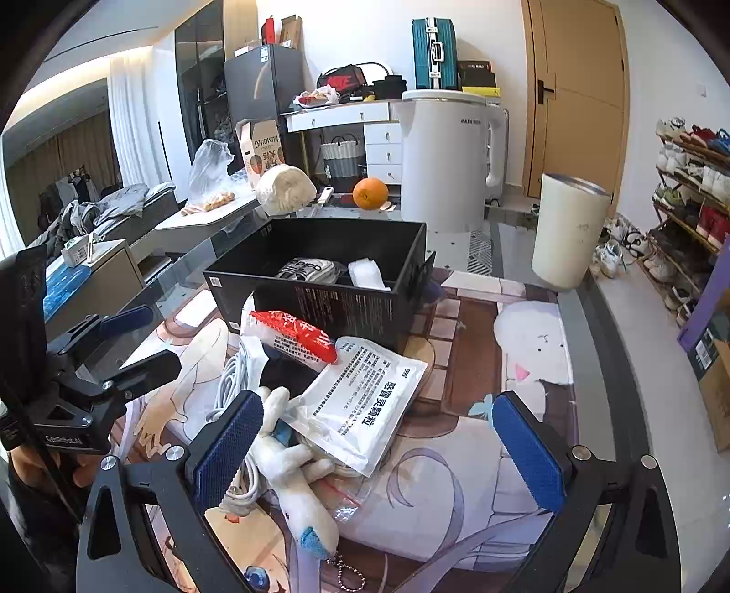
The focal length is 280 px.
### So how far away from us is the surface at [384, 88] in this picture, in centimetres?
144.9 cm.

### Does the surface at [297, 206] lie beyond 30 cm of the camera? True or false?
True.

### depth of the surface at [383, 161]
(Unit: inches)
71.1 in.

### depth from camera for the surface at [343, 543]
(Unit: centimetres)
11.8 cm.

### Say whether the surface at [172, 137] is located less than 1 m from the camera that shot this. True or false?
False.

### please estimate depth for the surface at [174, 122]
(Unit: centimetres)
185.4 cm.

